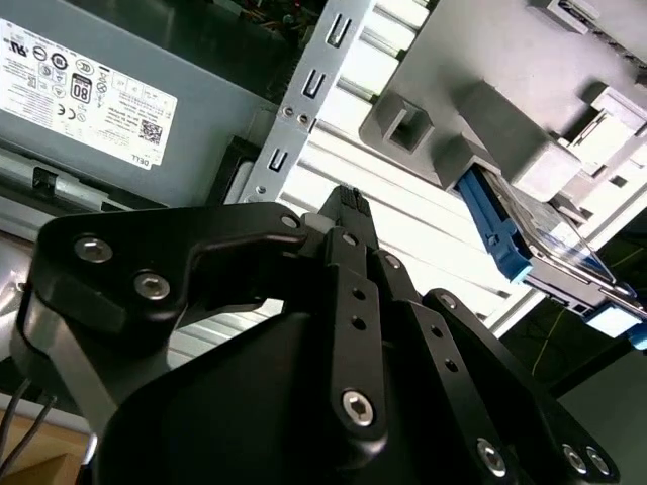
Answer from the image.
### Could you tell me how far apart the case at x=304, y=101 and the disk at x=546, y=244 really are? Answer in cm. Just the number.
17.8

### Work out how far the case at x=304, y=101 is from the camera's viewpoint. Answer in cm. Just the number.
16.7

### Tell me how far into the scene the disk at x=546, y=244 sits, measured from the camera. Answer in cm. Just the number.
24.8

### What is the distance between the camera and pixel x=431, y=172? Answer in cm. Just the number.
36.6

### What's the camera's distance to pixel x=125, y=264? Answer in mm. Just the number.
74

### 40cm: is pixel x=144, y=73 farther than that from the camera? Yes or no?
No

